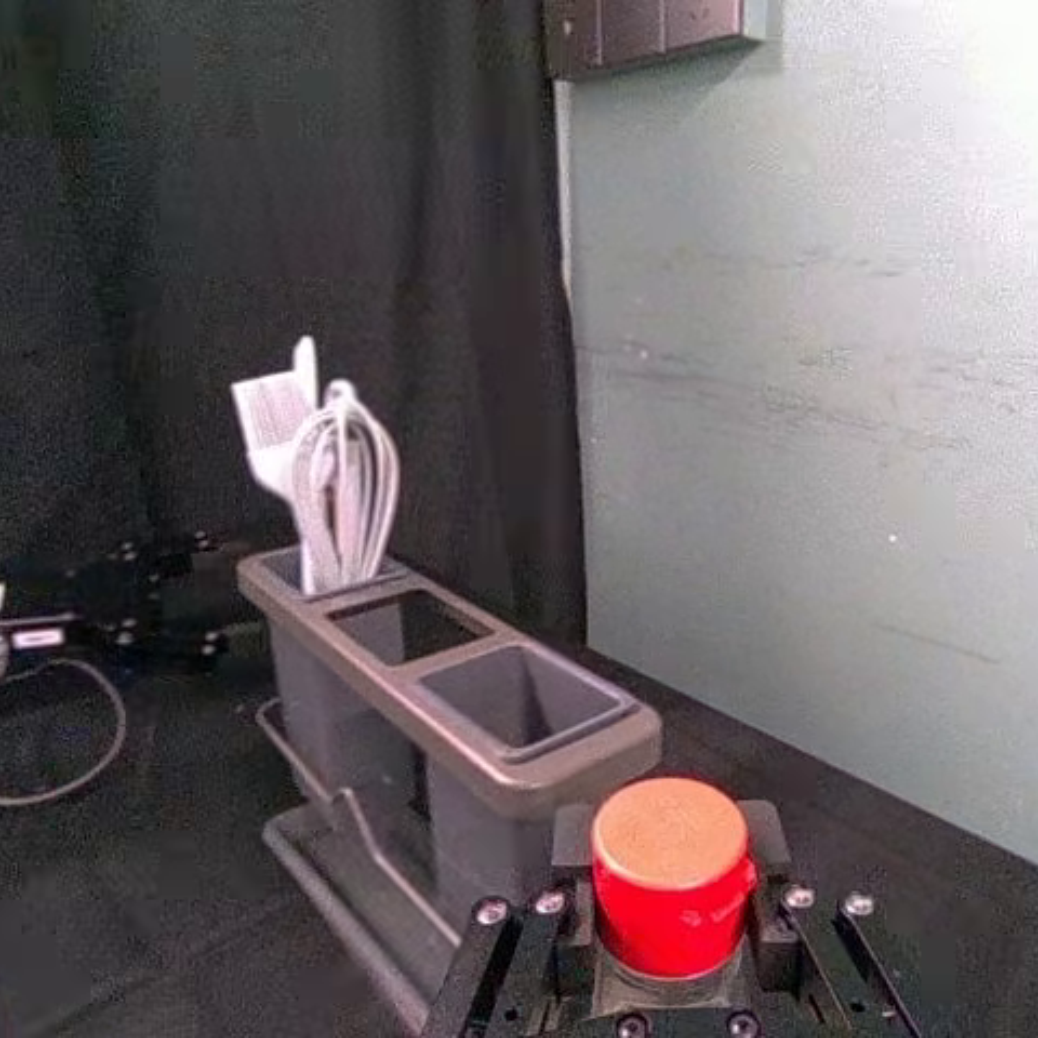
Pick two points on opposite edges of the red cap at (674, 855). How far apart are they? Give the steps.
Physical size ~ 2.7 cm
Edge pixels: (674, 779), (674, 976)
Size in the image = 976 - 779 = 197 px
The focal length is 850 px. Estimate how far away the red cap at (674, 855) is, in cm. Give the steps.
Distance from the camera = focal length * physical size / size in the image = 850 * 2.7 / 197 = 11.6 cm
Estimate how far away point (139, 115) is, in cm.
77.3
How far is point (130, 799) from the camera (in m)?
0.487
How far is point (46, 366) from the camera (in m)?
0.780
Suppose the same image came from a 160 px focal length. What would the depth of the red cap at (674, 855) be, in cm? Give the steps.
Distance from the camera = focal length * physical size / size in the image = 160 * 2.7 / 197 = 2.2 cm
